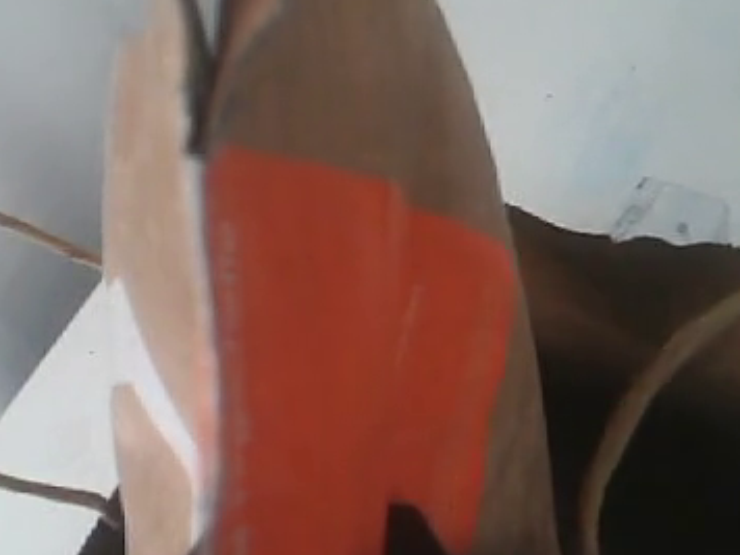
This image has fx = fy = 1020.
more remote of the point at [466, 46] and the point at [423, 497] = The point at [466, 46].
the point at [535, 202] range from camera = 63.0cm.
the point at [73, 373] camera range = 64.0cm.
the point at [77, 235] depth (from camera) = 75.6cm.
